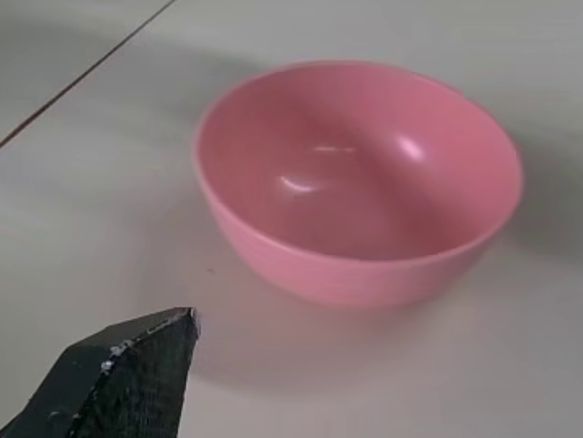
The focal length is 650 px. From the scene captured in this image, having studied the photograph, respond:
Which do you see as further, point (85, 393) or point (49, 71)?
point (49, 71)

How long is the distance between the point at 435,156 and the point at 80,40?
0.225 meters

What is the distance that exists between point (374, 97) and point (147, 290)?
137 millimetres

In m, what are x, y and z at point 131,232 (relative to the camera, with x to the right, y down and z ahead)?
(-0.066, 0.006, 0.279)

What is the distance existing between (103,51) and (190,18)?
65 millimetres

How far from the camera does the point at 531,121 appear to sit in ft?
1.213

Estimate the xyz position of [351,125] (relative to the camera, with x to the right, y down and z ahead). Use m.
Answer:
(0.029, -0.045, 0.313)

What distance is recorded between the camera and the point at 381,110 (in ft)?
1.012

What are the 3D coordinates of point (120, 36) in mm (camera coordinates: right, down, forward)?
(-100, -107, 406)

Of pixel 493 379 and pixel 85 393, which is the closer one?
pixel 85 393

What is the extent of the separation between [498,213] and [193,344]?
179mm

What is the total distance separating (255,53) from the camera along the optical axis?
40.1 centimetres

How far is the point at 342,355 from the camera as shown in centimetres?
23.4

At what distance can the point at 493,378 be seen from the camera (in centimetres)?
23.0

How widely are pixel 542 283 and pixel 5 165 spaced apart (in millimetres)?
248

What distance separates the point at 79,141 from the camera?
0.327m

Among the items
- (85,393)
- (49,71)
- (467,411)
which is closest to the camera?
(85,393)

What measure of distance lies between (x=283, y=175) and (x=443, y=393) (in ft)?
0.422

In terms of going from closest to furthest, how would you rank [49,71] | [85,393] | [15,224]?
1. [85,393]
2. [15,224]
3. [49,71]

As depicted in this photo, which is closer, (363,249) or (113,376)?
(113,376)

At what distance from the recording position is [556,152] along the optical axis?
34.9 centimetres

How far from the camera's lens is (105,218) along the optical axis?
28.6 cm

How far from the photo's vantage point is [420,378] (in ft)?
0.750
